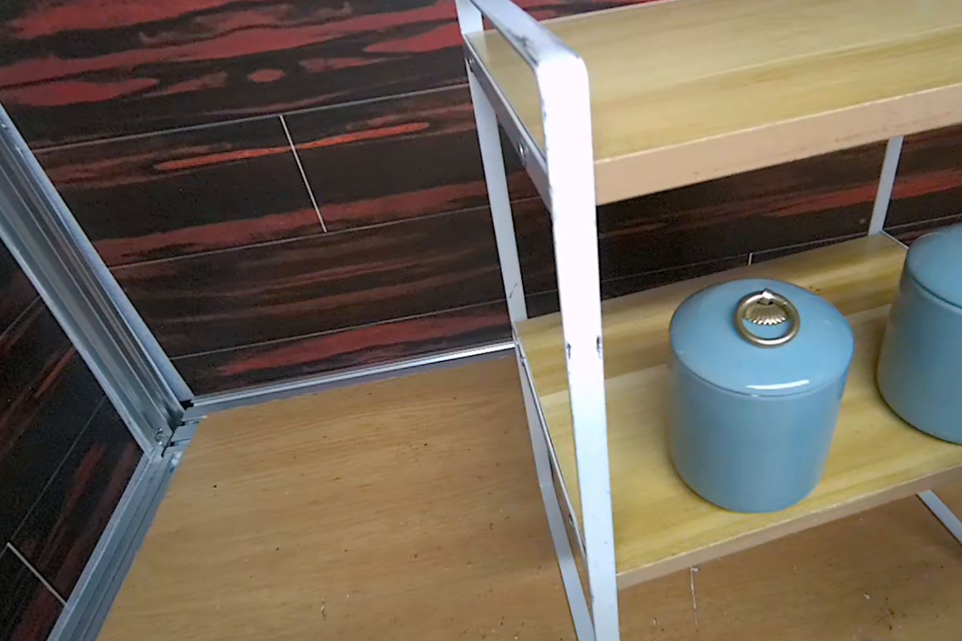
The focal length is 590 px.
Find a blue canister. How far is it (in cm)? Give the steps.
Position in the image: (760, 340)
Edges: (721, 505), (775, 281)
Size in pixels = sqrt((775 - 721)**2 + (505 - 281)**2) = 230 px
Real size ~ 9.7 cm
Depth = focal length * real size / size in pixels = 590 * 9.7 / 230 = 24.9 cm
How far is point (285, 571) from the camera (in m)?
0.471
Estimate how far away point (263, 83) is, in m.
0.486
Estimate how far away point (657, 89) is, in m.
0.197
